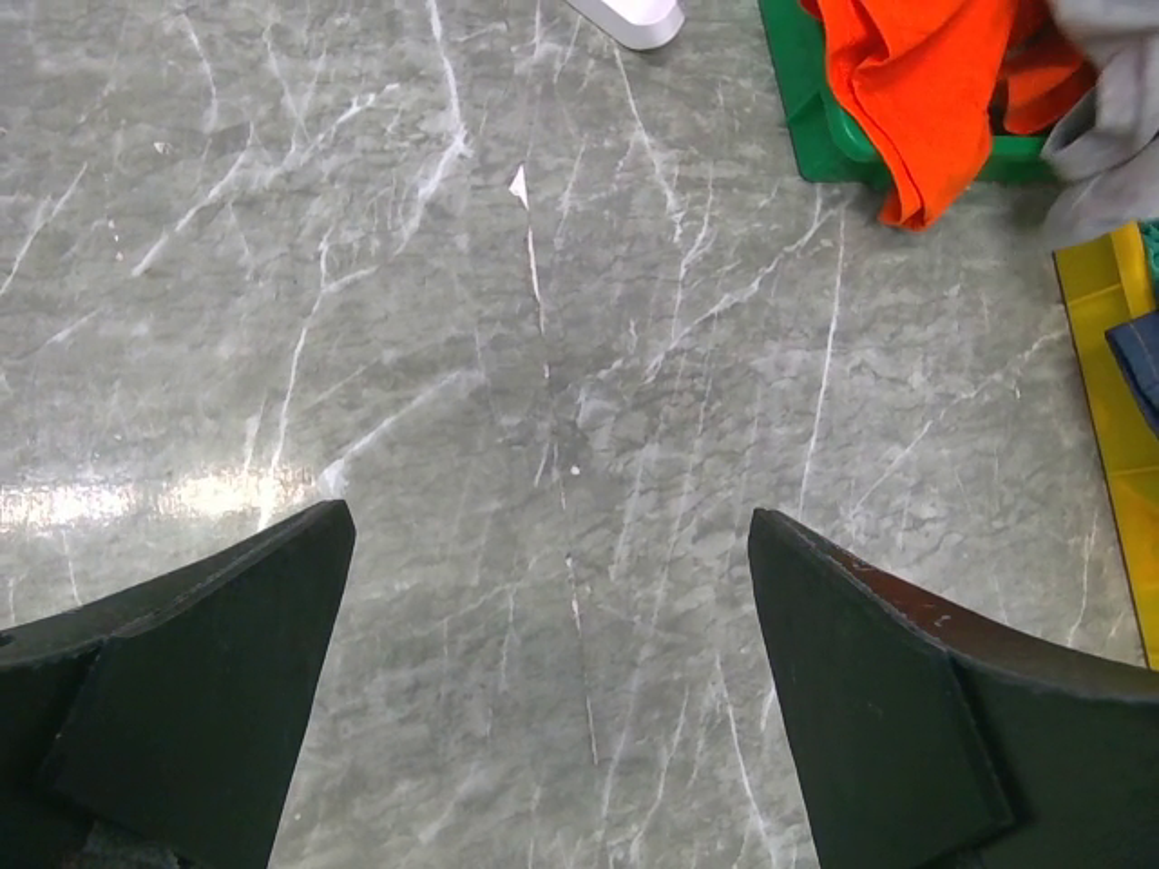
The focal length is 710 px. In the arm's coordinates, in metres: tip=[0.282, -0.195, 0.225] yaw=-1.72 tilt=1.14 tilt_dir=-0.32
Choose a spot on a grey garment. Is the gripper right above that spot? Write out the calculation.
Grey garment: pixel (1100, 149)
Where the gripper would land: (418, 566)
Error right in the picture ≈ 0.359 m
Error up in the picture ≈ 0.244 m
Picture right, in the arm's axes = (cos(yaw), sin(yaw)) = (cos(-1.72), sin(-1.72)) = (-0.149, -0.989)
Picture up, in the arm's axes = (-sin(yaw), cos(yaw)) = (0.989, -0.149)
Move = error right * picture right + error up * picture up = 0.359 * (-0.149, -0.989) + 0.244 * (0.989, -0.149) = (0.188, -0.391) m
New position = tip + move = (0.282, -0.195) + (0.188, -0.391) = (0.470, -0.586) m
Length of the move = sqrt(0.188^2 + (-0.391)^2) = 0.434 m
Lined up (within 0.02 m)? 0.434 >= 0.02, so no
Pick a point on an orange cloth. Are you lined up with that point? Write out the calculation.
Orange cloth: pixel (915, 71)
Where the gripper would land: (418, 566)
Error right in the picture ≈ 0.253 m
Error up in the picture ≈ 0.287 m
Picture right, in the arm's axes = (cos(yaw), sin(yaw)) = (cos(-1.72), sin(-1.72)) = (-0.149, -0.989)
Picture up, in the arm's axes = (-sin(yaw), cos(yaw)) = (0.989, -0.149)
Move = error right * picture right + error up * picture up = 0.253 * (-0.149, -0.989) + 0.287 * (0.989, -0.149) = (0.246, -0.293) m
New position = tip + move = (0.282, -0.195) + (0.246, -0.293) = (0.528, -0.488) m
Length of the move = sqrt(0.246^2 + (-0.293)^2) = 0.383 m
Lined up (within 0.02 m)? 0.383 >= 0.02, so no
